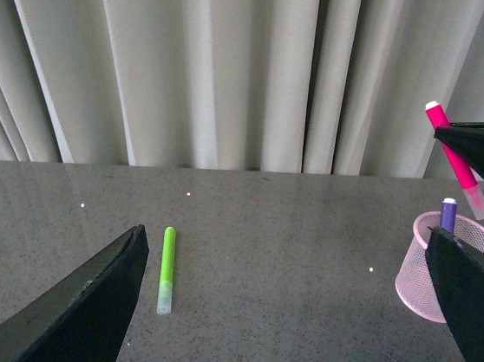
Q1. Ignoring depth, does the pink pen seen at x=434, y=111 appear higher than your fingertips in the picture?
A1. Yes.

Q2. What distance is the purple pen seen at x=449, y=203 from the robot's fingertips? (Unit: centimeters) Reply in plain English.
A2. Distance from the claw tips to the purple pen seen at x=449, y=203 is estimated at 36.3cm.

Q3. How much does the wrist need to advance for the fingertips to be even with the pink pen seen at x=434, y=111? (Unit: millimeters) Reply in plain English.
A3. Measured along the approach axis, the fingertips are short of the pink pen seen at x=434, y=111 by 222mm.

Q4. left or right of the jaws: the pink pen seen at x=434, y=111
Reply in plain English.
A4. The pink pen seen at x=434, y=111 is positioned to the gripper's right.

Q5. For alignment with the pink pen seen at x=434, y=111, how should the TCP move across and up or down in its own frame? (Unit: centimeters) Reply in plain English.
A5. To line the gripper up with the pink pen seen at x=434, y=111 in its own frame, it should move 16.0cm to the right and 4.4cm down.

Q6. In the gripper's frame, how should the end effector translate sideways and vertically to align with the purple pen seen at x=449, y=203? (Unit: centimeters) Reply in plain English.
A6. The alignment correction needed for the purple pen seen at x=449, y=203 in the tool frame is 21.7cm to the right and 16.2cm down.

